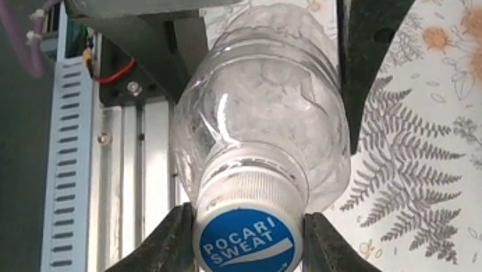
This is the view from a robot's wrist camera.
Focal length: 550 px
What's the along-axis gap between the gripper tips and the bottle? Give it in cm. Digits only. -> 3.4
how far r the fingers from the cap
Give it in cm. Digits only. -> 1.6
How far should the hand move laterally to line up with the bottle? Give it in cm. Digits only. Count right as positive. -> 0.2
